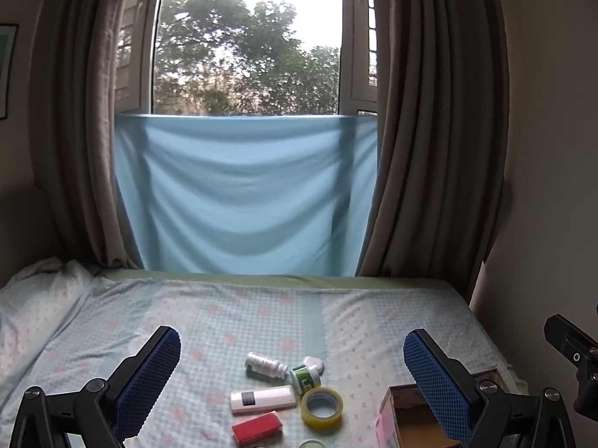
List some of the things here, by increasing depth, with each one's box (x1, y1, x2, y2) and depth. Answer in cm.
1. red box: [232, 411, 282, 447]; 46.6 cm
2. yellow tape roll: [301, 387, 343, 429]; 56.5 cm
3. white bottle: [245, 352, 288, 379]; 62.6 cm
4. blue cloth: [114, 115, 377, 276]; 112.4 cm

